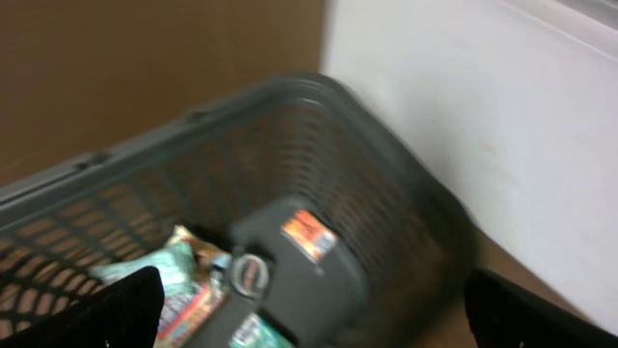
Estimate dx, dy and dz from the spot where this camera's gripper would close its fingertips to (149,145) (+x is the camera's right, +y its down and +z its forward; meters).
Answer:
(-0.164, -0.063, 0.222)

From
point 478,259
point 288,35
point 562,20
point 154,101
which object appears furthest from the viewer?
point 288,35

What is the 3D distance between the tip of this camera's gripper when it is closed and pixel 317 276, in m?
0.420

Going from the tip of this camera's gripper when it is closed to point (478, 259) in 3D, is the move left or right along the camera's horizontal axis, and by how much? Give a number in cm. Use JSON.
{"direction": "right", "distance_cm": 15.1}

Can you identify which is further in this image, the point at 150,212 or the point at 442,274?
the point at 150,212

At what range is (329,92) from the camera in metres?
0.373

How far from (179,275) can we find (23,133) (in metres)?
0.240

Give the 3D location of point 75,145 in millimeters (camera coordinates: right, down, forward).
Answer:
(-305, -38, 402)

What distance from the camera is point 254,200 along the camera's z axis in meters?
0.511

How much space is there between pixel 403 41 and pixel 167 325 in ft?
1.744

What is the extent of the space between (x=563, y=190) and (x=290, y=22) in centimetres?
47.8

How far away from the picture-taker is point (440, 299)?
0.287m

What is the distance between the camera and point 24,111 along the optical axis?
1.112ft

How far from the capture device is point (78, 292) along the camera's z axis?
1.288 feet

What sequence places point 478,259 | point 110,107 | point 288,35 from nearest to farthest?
point 478,259, point 110,107, point 288,35

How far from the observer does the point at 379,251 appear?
43.3 centimetres

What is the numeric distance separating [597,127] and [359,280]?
1.196 feet

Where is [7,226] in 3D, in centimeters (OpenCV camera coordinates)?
(-27.5, 4.7, 28.1)

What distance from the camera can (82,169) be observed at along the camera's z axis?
0.292 metres

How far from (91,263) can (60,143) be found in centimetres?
15.5

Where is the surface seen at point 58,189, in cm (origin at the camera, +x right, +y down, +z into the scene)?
(-23.3, 1.4, 28.6)

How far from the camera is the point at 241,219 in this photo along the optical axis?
0.526 meters

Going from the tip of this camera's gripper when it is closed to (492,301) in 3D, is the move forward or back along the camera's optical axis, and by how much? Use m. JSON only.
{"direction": "back", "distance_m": 0.017}

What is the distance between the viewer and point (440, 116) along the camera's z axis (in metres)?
0.515

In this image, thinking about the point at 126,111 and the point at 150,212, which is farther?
the point at 126,111

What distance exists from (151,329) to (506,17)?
453 millimetres

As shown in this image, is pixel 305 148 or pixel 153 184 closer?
pixel 153 184
